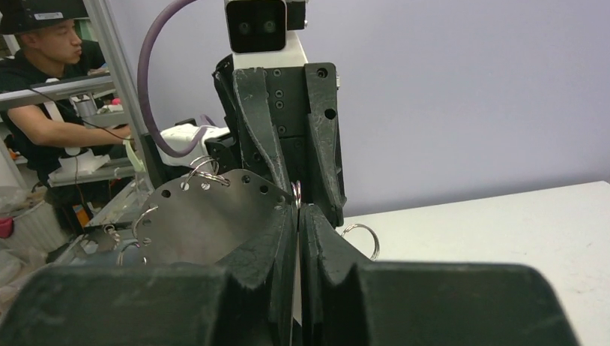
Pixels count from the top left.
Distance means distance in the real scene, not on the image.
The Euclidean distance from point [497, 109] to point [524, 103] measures 5.8 centimeters.
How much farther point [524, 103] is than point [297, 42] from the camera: 43.7 centimeters.
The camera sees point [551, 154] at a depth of 73.8 centimeters.
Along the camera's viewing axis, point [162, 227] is 15.3 centimeters out.
